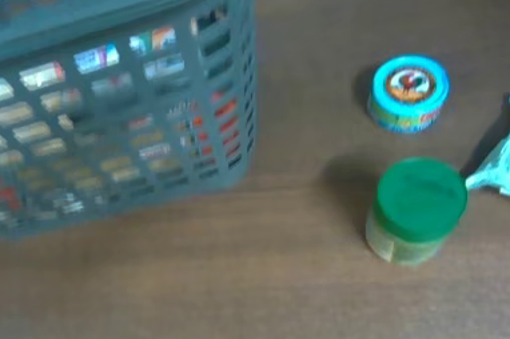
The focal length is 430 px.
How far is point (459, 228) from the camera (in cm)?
40.3
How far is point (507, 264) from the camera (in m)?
0.38
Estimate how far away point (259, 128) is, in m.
0.50
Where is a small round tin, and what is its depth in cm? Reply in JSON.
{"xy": [410, 87], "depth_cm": 43.8}
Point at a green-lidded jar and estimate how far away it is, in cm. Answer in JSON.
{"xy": [422, 194], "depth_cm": 33.9}
